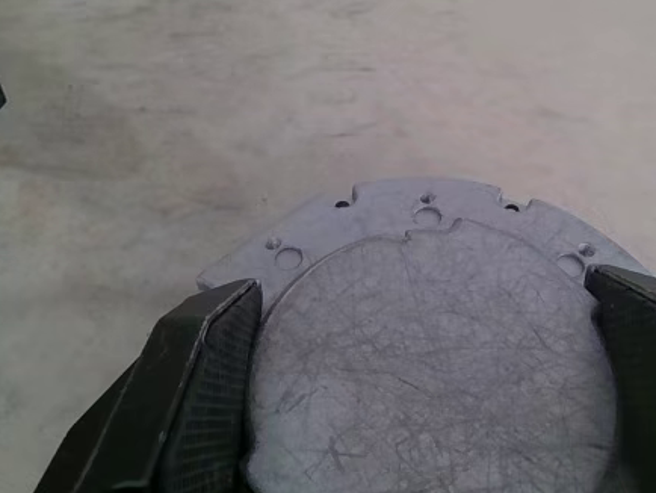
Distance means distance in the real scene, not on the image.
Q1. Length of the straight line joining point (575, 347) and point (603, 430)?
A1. around 13 mm

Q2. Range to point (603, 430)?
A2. around 81 mm

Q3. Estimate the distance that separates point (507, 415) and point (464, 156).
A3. around 87 mm

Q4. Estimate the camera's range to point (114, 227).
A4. around 148 mm

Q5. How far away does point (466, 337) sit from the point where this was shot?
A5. around 91 mm

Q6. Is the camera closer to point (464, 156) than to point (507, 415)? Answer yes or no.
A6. no

